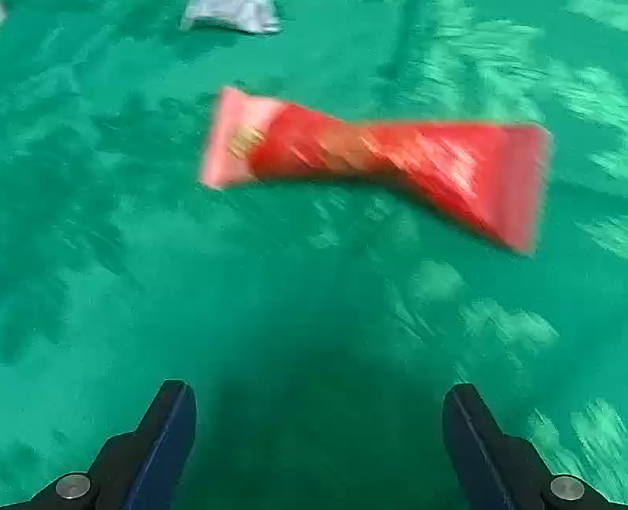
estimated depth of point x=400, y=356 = 135 millimetres.
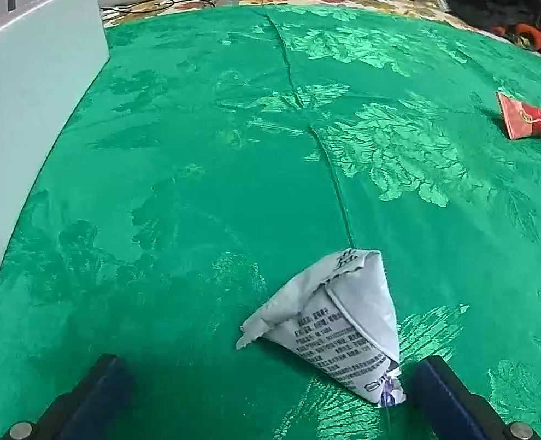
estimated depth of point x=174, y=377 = 104 millimetres.
